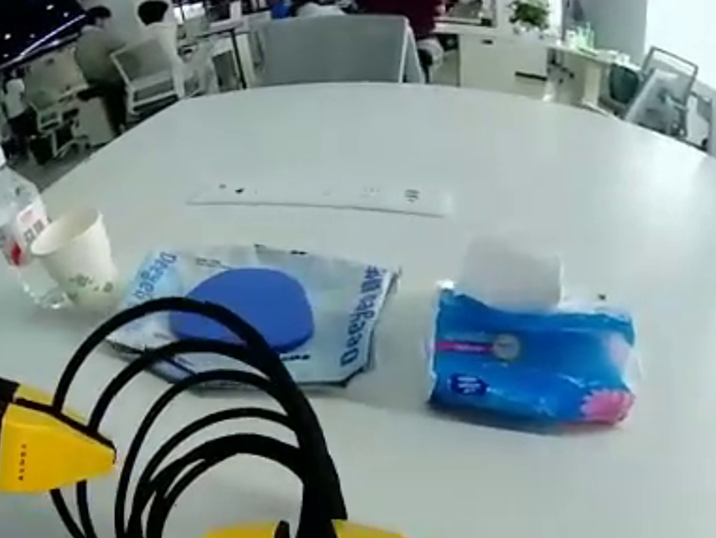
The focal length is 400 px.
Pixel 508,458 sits 0.20 m from the camera.
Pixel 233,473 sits 0.20 m from the camera.
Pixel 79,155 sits 3.39 m from the camera.
